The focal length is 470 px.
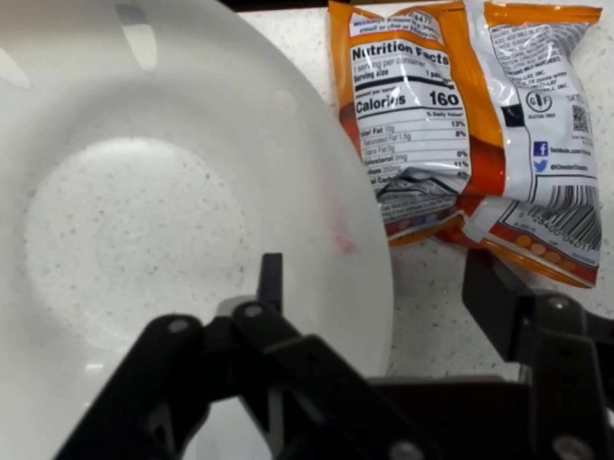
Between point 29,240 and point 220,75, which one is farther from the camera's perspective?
point 29,240

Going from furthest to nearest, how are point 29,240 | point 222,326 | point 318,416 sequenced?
point 29,240 > point 222,326 > point 318,416

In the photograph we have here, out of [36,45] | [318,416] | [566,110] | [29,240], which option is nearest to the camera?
[318,416]

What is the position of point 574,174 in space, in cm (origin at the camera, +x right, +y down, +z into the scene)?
(10.0, -2.1, 18.0)

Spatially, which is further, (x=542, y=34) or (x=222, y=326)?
(x=542, y=34)

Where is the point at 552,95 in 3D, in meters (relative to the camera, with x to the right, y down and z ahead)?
(0.093, -0.051, 0.182)

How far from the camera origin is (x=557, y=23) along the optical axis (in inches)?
7.66

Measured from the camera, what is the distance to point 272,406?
0.340 ft

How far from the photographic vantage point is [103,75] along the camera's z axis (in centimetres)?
18.3

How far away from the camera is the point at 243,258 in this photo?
0.22 metres

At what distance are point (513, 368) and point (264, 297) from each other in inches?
6.70

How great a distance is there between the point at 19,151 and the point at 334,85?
5.48 inches

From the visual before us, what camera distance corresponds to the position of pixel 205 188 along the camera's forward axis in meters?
0.21

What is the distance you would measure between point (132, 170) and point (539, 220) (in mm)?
173

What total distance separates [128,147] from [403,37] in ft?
0.41

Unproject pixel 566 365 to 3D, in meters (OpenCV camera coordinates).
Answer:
(0.051, 0.027, 0.095)

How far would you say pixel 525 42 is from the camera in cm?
19.2

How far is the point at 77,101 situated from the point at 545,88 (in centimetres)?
18.8

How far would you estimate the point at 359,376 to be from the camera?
92mm

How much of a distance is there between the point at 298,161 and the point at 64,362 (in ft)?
0.49

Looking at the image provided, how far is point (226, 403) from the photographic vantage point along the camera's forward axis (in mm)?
209

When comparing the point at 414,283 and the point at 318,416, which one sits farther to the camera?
the point at 414,283

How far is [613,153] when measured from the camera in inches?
8.90
